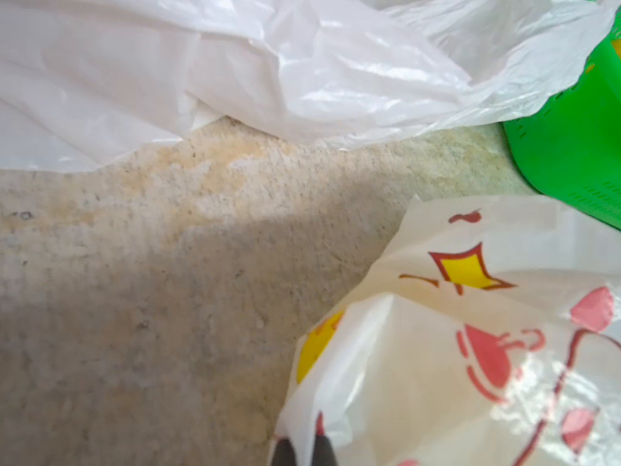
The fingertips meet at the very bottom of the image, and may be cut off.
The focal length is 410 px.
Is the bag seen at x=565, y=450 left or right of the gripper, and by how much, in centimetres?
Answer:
I'd say 6.2 cm to the right.
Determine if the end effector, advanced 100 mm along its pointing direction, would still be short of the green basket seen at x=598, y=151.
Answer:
Yes
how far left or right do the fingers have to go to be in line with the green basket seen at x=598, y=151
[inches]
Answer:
For the green basket seen at x=598, y=151: 8.1 in to the right.
